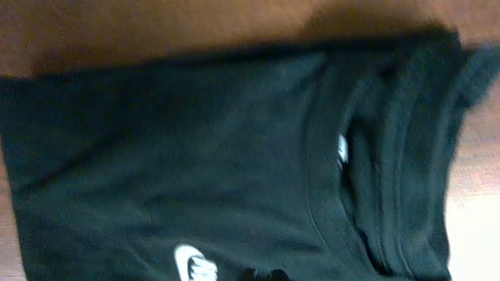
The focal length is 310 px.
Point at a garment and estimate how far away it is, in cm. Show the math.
Position in the image: (204, 166)
Opposite edges: (18, 223), (446, 184)
Span in pixels = sqrt((446 - 18)**2 + (223 - 184)**2) = 430 px
Actual span ~ 28.5 cm
Depth = focal length * actual span / span in pixels = 310 * 28.5 / 430 = 20.5 cm
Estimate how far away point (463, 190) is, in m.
0.173
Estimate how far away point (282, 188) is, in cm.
18.5
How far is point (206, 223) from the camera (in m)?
0.196
